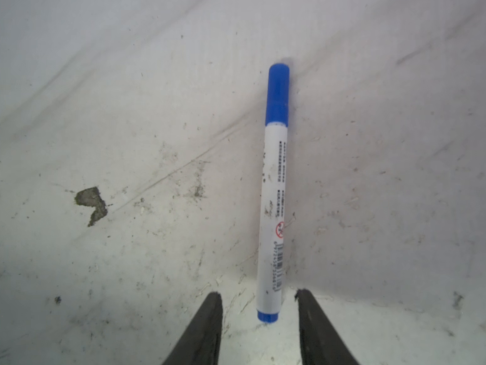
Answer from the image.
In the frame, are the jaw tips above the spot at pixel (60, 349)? yes
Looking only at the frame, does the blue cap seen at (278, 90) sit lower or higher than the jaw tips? higher
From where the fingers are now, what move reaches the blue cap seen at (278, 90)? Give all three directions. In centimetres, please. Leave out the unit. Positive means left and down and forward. -1.4, -7.7, 7.2
